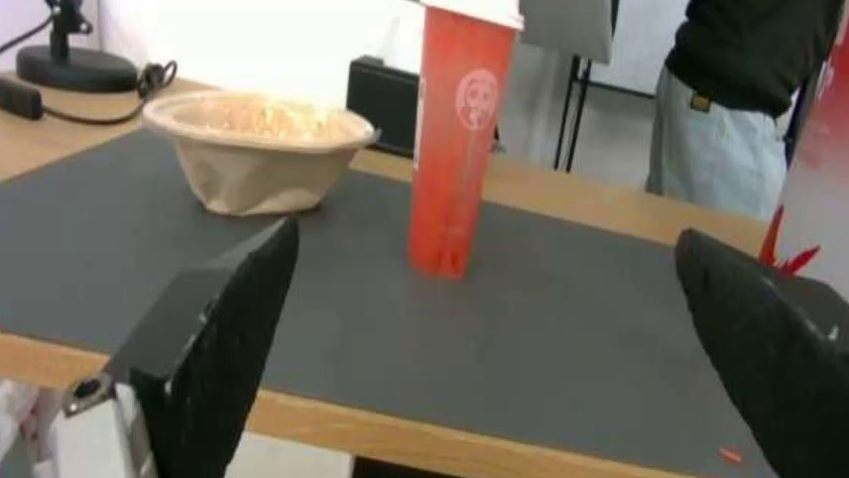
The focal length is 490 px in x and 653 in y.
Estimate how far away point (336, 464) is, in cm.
115.5
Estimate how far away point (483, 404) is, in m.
0.321
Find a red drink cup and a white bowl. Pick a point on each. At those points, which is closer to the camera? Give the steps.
Red drink cup: pixel (473, 18), depth ~ 37.8 cm
White bowl: pixel (258, 154), depth ~ 42.4 cm
Depths: 37.8 < 42.4
Answer: red drink cup
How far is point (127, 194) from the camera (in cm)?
45.5
